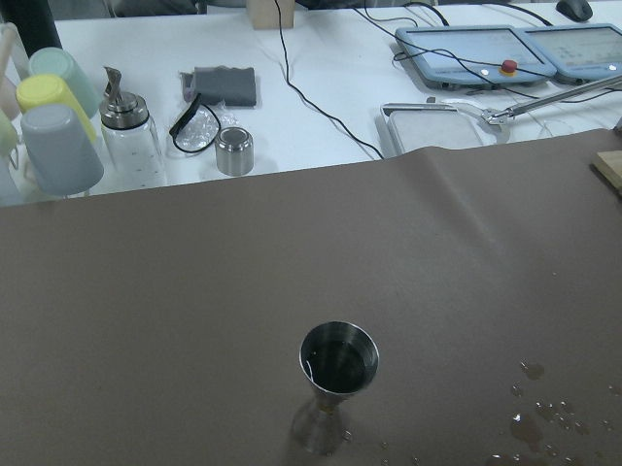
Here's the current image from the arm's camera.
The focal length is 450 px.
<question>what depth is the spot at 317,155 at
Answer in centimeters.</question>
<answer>74.0 centimeters</answer>
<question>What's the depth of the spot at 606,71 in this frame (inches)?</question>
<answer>38.2 inches</answer>
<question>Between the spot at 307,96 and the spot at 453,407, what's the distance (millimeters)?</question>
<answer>646 millimeters</answer>
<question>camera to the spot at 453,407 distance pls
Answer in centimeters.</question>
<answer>36.8 centimeters</answer>
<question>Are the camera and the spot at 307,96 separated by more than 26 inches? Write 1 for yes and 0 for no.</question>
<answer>1</answer>
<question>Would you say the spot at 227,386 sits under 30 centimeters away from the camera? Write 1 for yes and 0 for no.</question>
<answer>0</answer>
